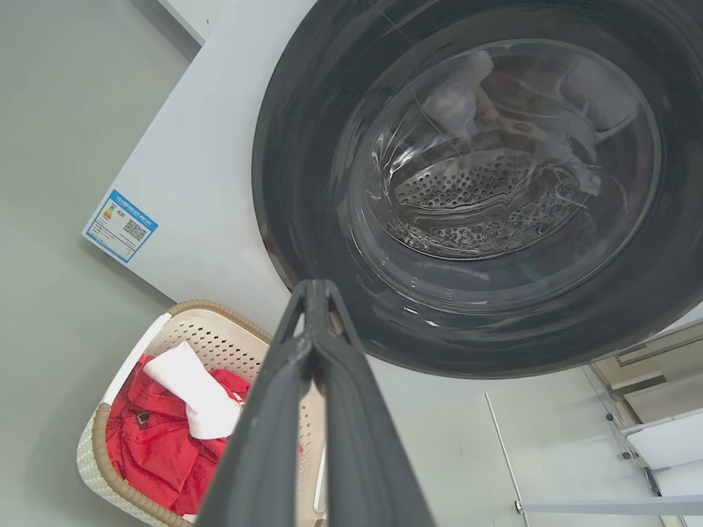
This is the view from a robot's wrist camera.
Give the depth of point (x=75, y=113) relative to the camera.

approx. 59.2 centimetres

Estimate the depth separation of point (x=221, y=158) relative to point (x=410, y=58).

approx. 6.9 centimetres

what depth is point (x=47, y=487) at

approx. 33.6 centimetres

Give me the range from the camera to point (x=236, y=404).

approx. 43.3 centimetres

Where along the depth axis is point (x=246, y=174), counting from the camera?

approx. 39.3 centimetres

